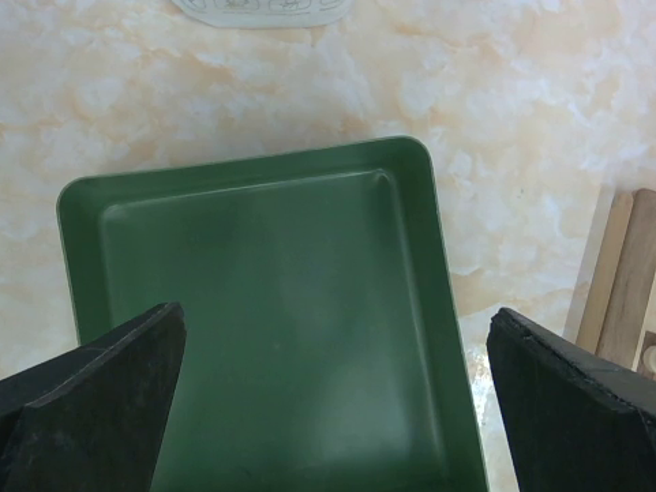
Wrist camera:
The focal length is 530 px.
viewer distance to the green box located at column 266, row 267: 12 inches
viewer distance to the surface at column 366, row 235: 13 inches
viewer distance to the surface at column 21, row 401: 3 inches
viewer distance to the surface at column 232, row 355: 12 inches
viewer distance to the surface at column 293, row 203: 12 inches
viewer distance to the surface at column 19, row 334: 12 inches
